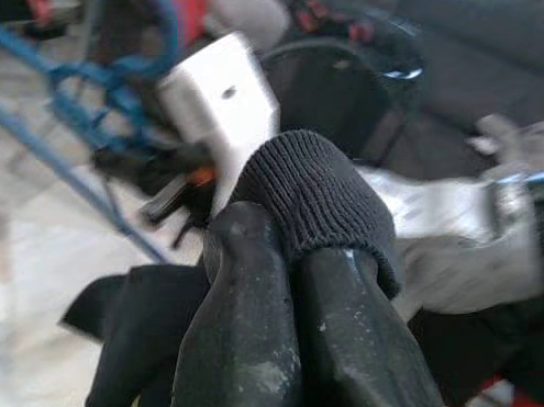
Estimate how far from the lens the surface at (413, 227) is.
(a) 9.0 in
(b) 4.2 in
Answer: a
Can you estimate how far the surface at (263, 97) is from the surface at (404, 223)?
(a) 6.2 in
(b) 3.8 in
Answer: b
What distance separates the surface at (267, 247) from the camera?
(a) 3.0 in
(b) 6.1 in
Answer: a
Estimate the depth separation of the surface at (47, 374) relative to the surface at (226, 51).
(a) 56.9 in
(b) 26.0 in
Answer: b
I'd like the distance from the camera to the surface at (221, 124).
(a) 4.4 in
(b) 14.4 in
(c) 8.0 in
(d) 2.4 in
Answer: c
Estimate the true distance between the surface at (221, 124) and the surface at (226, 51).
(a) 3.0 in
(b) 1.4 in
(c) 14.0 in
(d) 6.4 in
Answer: b
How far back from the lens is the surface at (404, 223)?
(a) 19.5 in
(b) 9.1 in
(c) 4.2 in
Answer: b
